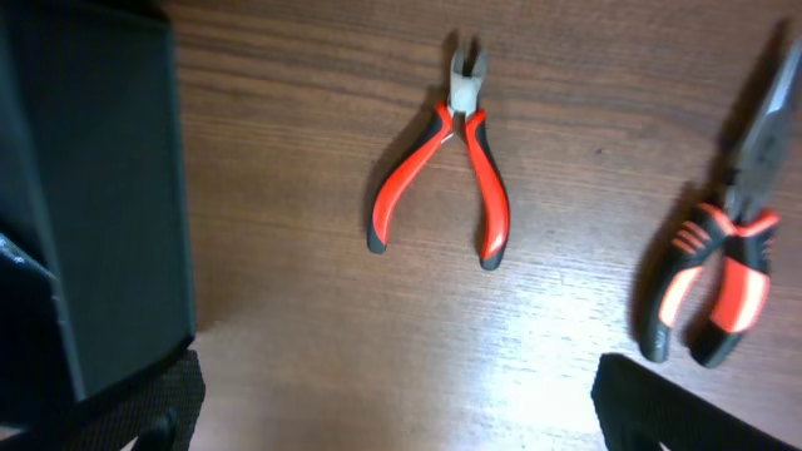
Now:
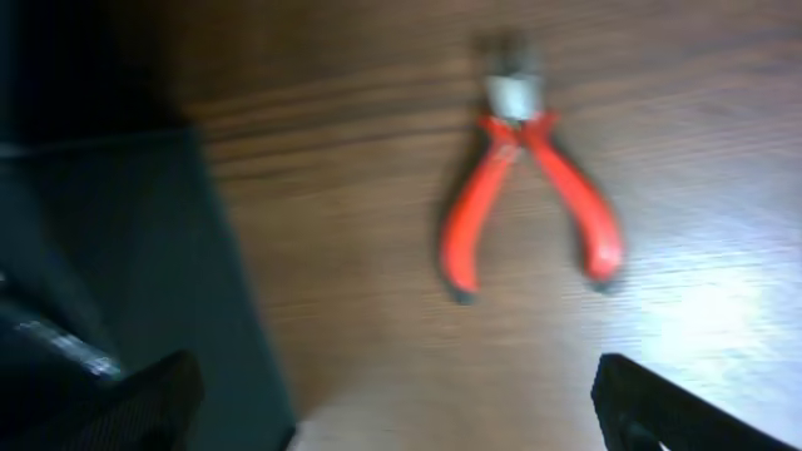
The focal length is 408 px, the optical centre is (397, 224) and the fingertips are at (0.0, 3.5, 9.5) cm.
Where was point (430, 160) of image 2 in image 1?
[383, 125]
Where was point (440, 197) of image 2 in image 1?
[380, 157]
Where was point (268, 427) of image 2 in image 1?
[168, 327]
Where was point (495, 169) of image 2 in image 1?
[433, 148]
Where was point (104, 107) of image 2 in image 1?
out of view
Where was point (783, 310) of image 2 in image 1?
[607, 314]
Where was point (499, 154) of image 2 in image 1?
[440, 136]
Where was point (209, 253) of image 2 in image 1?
[155, 149]
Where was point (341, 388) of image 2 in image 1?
[243, 308]
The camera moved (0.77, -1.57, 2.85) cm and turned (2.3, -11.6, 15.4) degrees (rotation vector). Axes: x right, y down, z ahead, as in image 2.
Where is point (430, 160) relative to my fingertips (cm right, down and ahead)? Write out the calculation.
Match in image 1: (383, 125)
Lens distortion: small
Corrected for the turn = (383, 125) rotated by (-2.3, 11.6, -15.4) degrees = (441, 138)
Parallax in y = 138 − 160 = -22 px
Pixels from centre = 138 − 224 = -86 px
Depth = (focal length × move down − pixels from centre × move ahead) / parallax = (408 × (-1.57) − (-86) × 2.85) / (-22) = (-640.56 − (-245.1)) / (-22) = -395.46 / (-22) = 18.0 cm
Right of the camera = (x − centre x) × depth / focal length = (430 − 397) × 18.0 / 408 = 1.5 cm
Down from the camera = (y − centre y) × depth / focal length = (160 − 224) × 18.0 / 408 = -2.8 cm
Offset = (right, down, depth) − fingertips = (1.5, -2.8, 18.0) − (0.0, 3.5, 9.5) = (1.5, -6.3, 8.5) cm
Would closing now pinch that exact spot? no
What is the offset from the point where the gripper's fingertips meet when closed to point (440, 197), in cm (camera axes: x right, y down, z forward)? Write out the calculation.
Match in image 1: (380, 157)
Lens distortion: small
Corrected for the turn = (380, 157) rotated by (-2.3, 11.6, -15.4) degrees = (447, 169)
Parallax in y = 169 − 197 = -28 px
Pixels from centre = 169 − 224 = -55 px
Depth = (focal length × move down − pixels from centre × move ahead) / parallax = (408 × (-1.57) − (-55) × 2.85) / (-28) = (-640.56 − (-156.75)) / (-28) = -483.81 / (-28) = 17.3 cm
Right of the camera = (x − centre x) × depth / focal length = (440 − 397) × 17.3 / 408 = 1.8 cm
Down from the camera = (y − centre y) × depth / focal length = (197 − 224) × 17.3 / 408 = -1.1 cm
Offset = (right, down, depth) − fingertips = (1.8, -1.1, 17.3) − (0.0, 3.5, 9.5) = (1.8, -4.6, 7.8) cm
Would closing now pinch that exact spot? no
